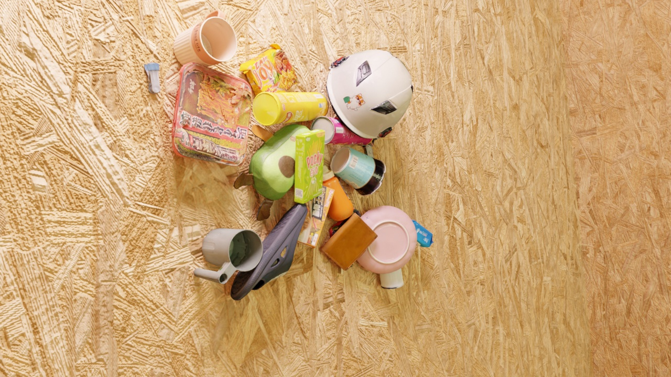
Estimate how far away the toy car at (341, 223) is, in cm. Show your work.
Edges: (328, 232), (359, 211)
Physical span across the line of sight ≈ 9.9 cm
Span in the image = √((359 − 328)² + (232 − 211)²) = 37 px
Focal length ≈ 480 px
Depth = focal length × physical span / span in the image = 480 × 9.9 / 37 = 128.4 cm
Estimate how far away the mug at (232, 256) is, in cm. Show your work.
Edges: (202, 254), (262, 254)
Physical span across the line of sight ≈ 12.1 cm
Span in the image = 262 − 202 = 60 px
Depth = focal length × physical span / span in the image = 480 × 12.1 / 60 = 96.8 cm
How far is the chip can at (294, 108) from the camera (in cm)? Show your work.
Edges: (252, 108), (327, 108)
Physical span across the line of sight ≈ 17.3 cm
Span in the image = 327 − 252 = 75 px
Depth = focal length × physical span / span in the image = 480 × 17.3 / 75 = 110.7 cm
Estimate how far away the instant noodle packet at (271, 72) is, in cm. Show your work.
Edges: (263, 52), (287, 91)
Physical span across the line of sight ≈ 10.4 cm
Span in the image = √((287 − 263)² + (91 − 52)²) = 46 px
Depth = focal length × physical span / span in the image = 480 × 10.4 / 46 = 108.5 cm
